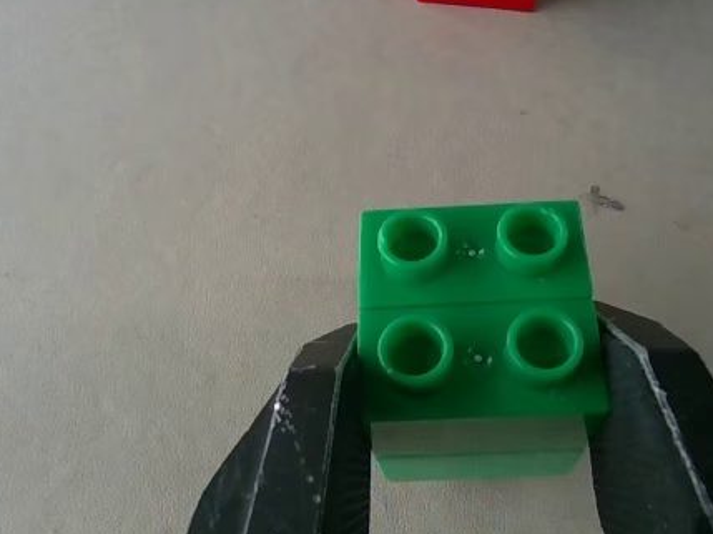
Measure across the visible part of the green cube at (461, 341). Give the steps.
Real span: about 3.2 cm
Edges: (358, 347), (597, 335)
Span in pixels = sqrt((597 - 358)^2 + (347 - 335)^2) = 239 px
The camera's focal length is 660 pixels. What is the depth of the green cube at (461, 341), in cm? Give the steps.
Depth = focal length * real span / span in pixels = 660 * 3.2 / 239 = 8.8 cm
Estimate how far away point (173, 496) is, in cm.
11.7
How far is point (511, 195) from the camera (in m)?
0.141
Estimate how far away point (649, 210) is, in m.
0.139
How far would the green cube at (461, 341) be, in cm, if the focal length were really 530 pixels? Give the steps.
Depth = focal length * real span / span in pixels = 530 * 3.2 / 239 = 7.1 cm
